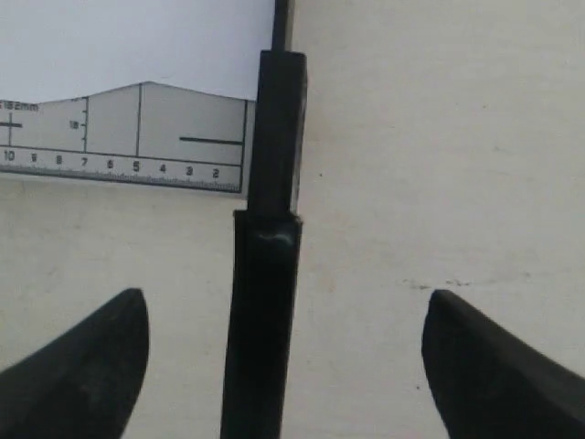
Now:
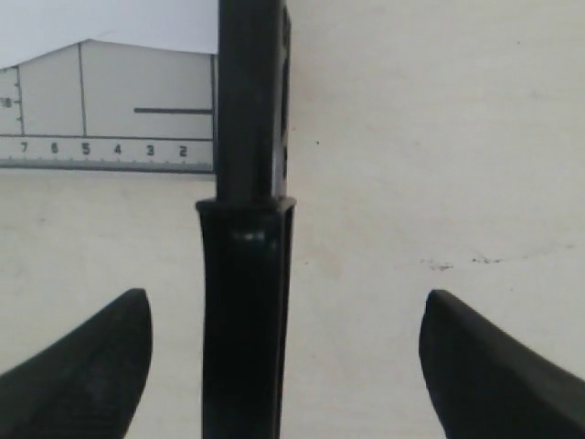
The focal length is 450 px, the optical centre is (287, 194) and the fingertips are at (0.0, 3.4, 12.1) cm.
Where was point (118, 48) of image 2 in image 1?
[172, 90]
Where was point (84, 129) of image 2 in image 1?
[137, 150]
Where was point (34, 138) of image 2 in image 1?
[94, 155]
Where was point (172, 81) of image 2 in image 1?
[212, 118]
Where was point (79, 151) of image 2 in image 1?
[130, 168]
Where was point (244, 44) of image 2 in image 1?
[277, 94]
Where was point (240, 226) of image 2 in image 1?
[266, 231]
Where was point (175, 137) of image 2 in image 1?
[210, 162]
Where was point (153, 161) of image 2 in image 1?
[190, 180]
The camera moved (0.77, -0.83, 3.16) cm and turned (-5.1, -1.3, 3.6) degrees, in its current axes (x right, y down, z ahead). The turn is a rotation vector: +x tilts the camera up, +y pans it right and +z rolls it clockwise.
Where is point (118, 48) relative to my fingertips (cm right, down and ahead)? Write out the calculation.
Same point in image 1: (172, 90)
Lens distortion: small
Corrected for the turn = (172, 90) rotated by (5.1, 1.3, -3.6) degrees = (172, 55)
Parallax in x = 172 - 118 = 54 px
Pixels from centre = 172 - 287 = -115 px
Depth = (focal length * move right - pixels from centre * move ahead) / parallax = (450 * 0.77 - (-115) * 3.16) / 54 = (346.5 - (-363.4)) / 54 = 709.9 / 54 = 13.1 cm
Right of the camera = (x - centre x) * depth / focal length = (118 - 287) * 13.1 / 450 = -4.9 cm
Down from the camera = (y - centre y) * depth / focal length = (48 - 194) * 13.1 / 450 = -4.3 cm
Offset = (right, down, depth) - fingertips = (-4.9, -4.3, 13.1) - (0.0, 3.4, 12.1) = (-4.9, -7.7, 1.0) cm
Is that point where the fingertips would close? no
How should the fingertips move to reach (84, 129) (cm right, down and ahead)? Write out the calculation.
Same point in image 1: (137, 150)
Lens distortion: small
Corrected for the turn = (137, 150) rotated by (5.1, 1.3, -3.6) degrees = (143, 119)
Parallax in x = 143 - 84 = 59 px
Pixels from centre = 143 - 287 = -144 px
Depth = (focal length * move right - pixels from centre * move ahead) / parallax = (450 * 0.77 - (-144) * 3.16) / 59 = (346.5 - (-455.04)) / 59 = 801.54 / 59 = 13.6 cm
Right of the camera = (x - centre x) * depth / focal length = (84 - 287) * 13.6 / 450 = -6.1 cm
Down from the camera = (y - centre y) * depth / focal length = (129 - 194) * 13.6 / 450 = -2.0 cm
Offset = (right, down, depth) - fingertips = (-6.1, -2.0, 13.6) - (0.0, 3.4, 12.1) = (-6.1, -5.4, 1.5) cm
Is that point where the fingertips would close? no
